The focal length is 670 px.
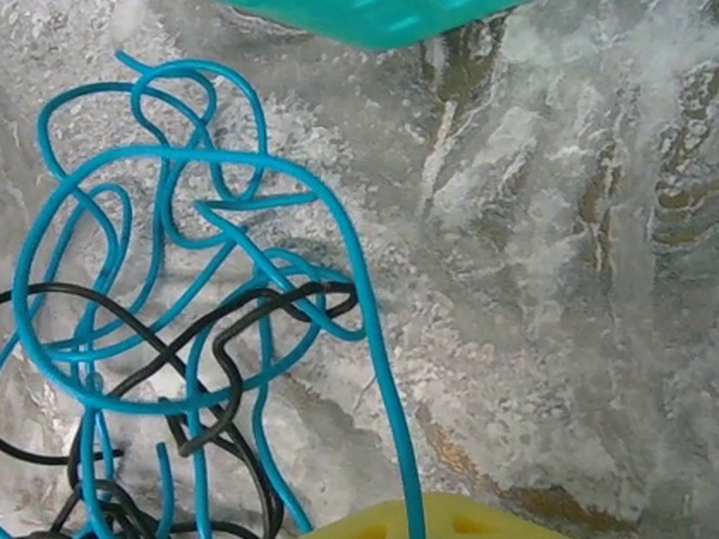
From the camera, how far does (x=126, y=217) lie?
0.523 ft

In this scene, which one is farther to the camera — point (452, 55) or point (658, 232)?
point (452, 55)

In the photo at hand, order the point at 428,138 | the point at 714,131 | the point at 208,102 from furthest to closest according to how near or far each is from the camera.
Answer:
the point at 208,102
the point at 428,138
the point at 714,131

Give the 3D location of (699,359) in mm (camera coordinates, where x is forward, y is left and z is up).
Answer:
(98, -52, -14)

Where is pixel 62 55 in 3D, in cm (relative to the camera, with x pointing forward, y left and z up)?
(18.6, 7.9, 5.7)

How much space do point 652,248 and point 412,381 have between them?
0.047 metres

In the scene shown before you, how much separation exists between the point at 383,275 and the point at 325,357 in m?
0.020

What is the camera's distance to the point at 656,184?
105mm

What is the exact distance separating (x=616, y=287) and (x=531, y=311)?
15 millimetres

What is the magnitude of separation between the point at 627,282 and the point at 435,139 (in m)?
0.045

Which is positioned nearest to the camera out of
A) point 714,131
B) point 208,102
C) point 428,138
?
point 714,131

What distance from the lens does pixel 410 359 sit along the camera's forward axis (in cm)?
12.1

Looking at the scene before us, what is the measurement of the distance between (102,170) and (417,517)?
0.126m

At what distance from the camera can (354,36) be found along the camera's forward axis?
0.390 feet

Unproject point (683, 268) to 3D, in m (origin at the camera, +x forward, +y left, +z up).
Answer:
(0.101, -0.051, 0.000)

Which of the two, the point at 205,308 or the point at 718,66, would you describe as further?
the point at 205,308

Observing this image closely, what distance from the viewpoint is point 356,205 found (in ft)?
0.434

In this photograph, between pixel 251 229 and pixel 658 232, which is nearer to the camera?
pixel 658 232

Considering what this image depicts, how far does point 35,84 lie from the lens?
0.189 metres

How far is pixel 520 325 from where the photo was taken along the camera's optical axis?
11.2cm

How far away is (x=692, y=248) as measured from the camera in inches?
3.97

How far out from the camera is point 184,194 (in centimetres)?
15.5

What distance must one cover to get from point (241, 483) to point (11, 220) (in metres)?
0.101
